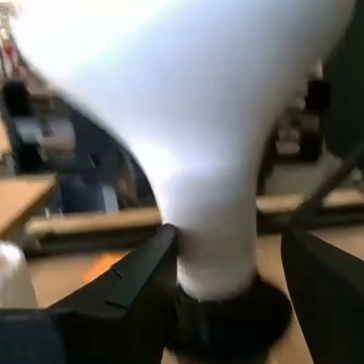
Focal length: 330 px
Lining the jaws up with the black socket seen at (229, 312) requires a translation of 1 millimeter left and 30 millimeters down.
